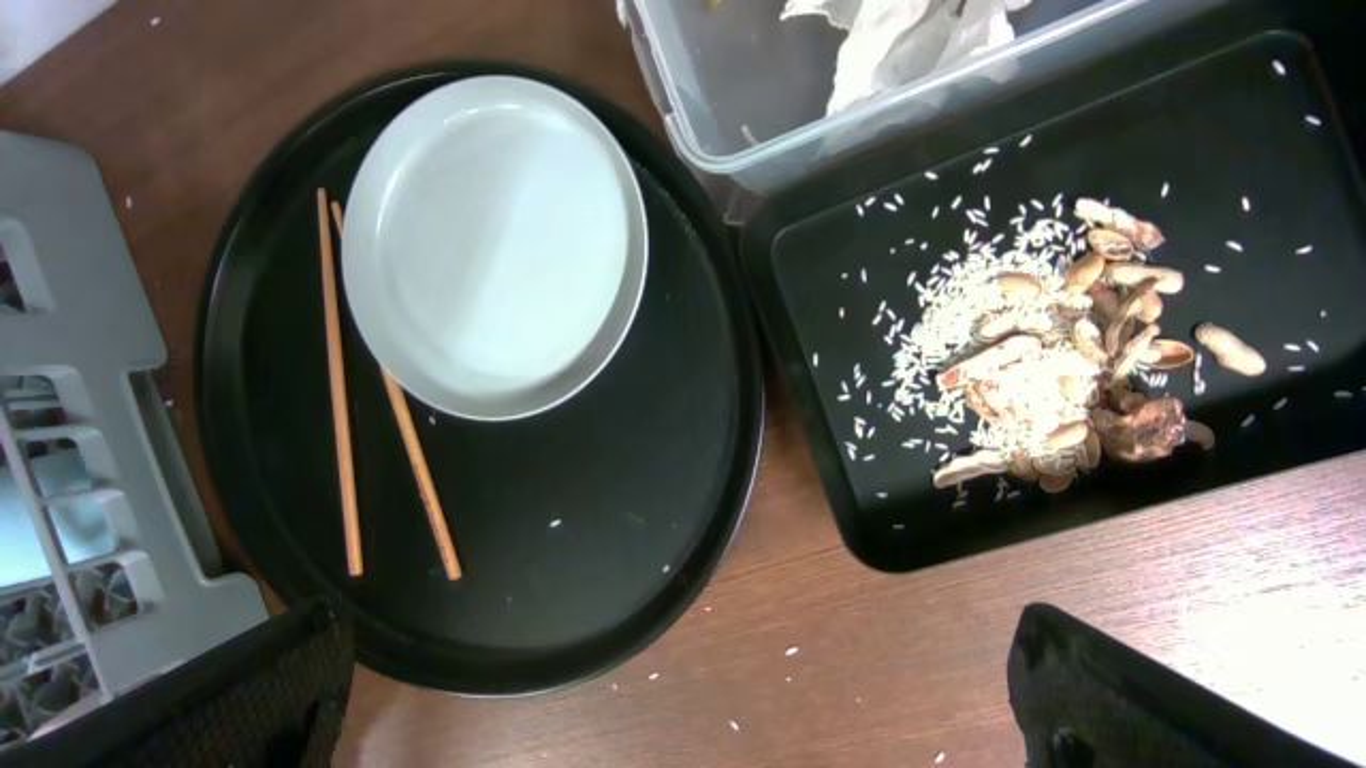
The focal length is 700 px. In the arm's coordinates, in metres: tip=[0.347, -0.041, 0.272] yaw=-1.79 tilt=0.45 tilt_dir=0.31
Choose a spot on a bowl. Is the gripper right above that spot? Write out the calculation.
Bowl: at (496, 244)
Spot straight below the gripper: (805, 430)
Gap right in the image ≈ -0.177 m
Gap up in the image ≈ 0.102 m
Image right, in the arm's axes = (cos(yaw), sin(yaw)) = (cos(-1.79), sin(-1.79)) = (-0.217, -0.976)
Image up, in the arm's axes = (-sin(yaw), cos(yaw)) = (0.976, -0.217)
Move = gap right × image right + gap up × image up = -0.177 × (-0.217, -0.976) + 0.102 × (0.976, -0.217) = (0.138, 0.151) m
Target = tip + move = (0.347, -0.041) + (0.138, 0.151) = (0.485, 0.110) m
Distance to move = √(0.138² + 0.151²) = 0.205 m
Lined up (within 0.02 m)? 0.205 ≥ 0.02, so no
